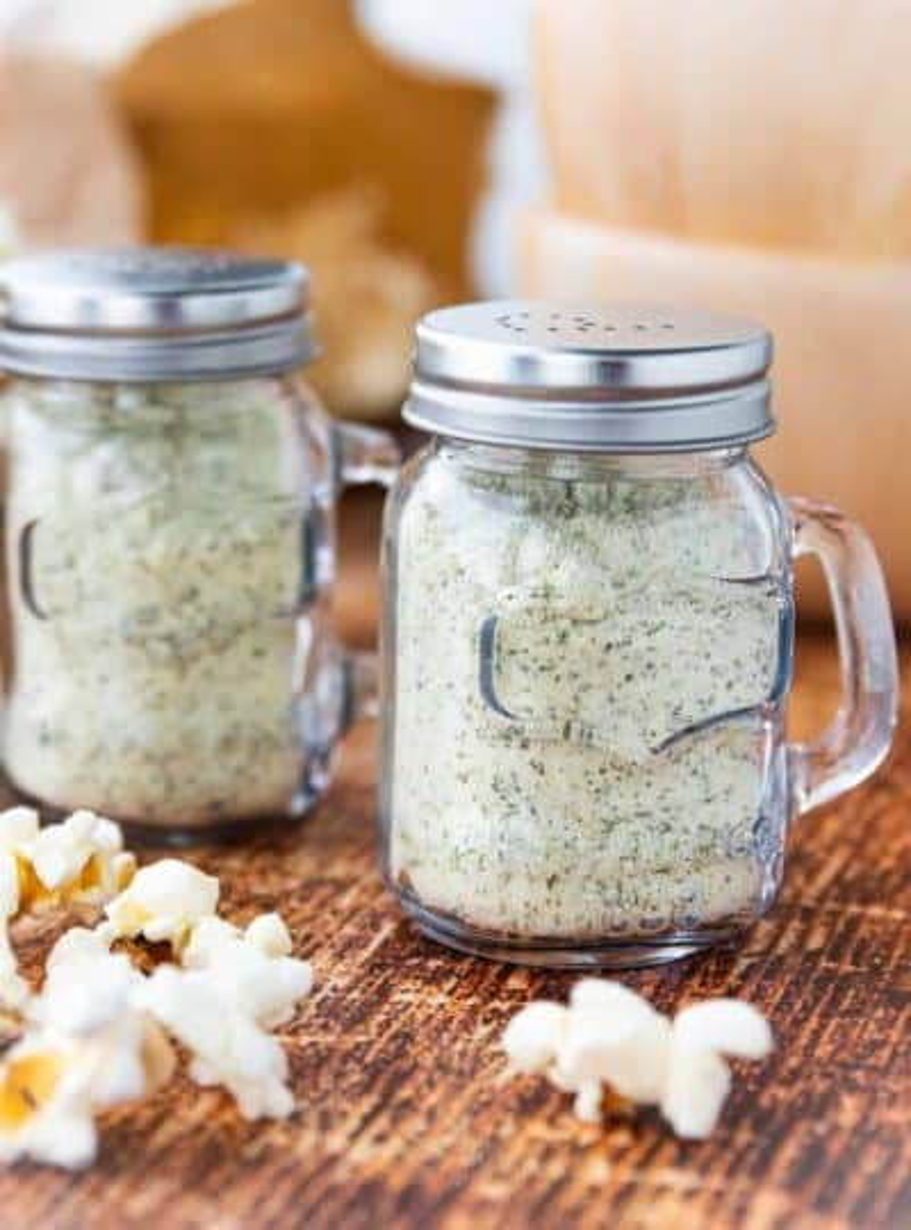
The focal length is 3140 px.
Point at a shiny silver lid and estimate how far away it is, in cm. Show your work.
Position in the image: (591, 376)
Opposite edges: (417, 372), (768, 386)
Size in the image = √((768 - 417)² + (386 - 372)²) = 351 px
Physical size ≈ 4.5 cm
Distance from the camera = focal length · physical size / size in the image = 3140 · 4.5 / 351 = 40.3 cm
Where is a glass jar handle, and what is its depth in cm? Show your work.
Position in the image: (855, 654)
Opposite edges: (836, 509), (848, 789)
Size in the image = √((848 - 836)² + (789 - 509)²) = 280 px
Physical size ≈ 3.9 cm
Distance from the camera = focal length · physical size / size in the image = 3140 · 3.9 / 280 = 43.7 cm
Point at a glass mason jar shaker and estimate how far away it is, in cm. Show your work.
Position in the image: (604, 636)
Opposite edges: (600, 313), (609, 964)
Size in the image = √((609 - 600)² + (964 - 313)²) = 651 px
Physical size ≈ 8.5 cm
Distance from the camera = focal length · physical size / size in the image = 3140 · 8.5 / 651 = 41.0 cm
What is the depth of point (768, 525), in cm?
41.7
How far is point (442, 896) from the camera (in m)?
0.419
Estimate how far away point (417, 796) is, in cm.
42.1
